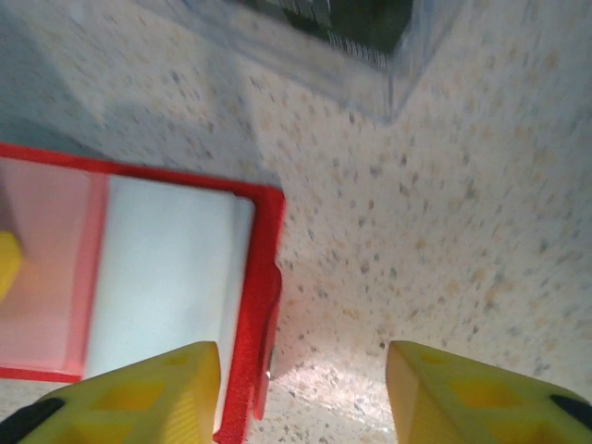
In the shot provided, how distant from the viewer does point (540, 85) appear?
110 millimetres

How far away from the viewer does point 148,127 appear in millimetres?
163

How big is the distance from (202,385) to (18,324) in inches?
5.88

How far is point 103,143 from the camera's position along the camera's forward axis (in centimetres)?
17.2

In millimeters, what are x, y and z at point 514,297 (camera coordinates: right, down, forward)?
(68, 23, 113)

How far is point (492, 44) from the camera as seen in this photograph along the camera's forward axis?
0.115 meters

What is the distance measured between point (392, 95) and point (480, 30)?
0.109 ft

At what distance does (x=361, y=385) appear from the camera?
12.9cm

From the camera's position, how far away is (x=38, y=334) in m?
0.173

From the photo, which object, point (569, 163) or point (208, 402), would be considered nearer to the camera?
point (208, 402)

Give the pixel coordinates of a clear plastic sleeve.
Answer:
(370, 65)

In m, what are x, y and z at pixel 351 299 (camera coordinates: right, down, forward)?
(0.019, 0.026, 0.131)

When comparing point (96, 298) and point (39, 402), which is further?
point (96, 298)

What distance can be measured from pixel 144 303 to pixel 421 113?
0.137 m

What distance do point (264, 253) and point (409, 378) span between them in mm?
78

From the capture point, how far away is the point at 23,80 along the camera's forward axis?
19.1cm

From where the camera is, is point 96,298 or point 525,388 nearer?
point 525,388

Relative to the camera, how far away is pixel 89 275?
167 mm
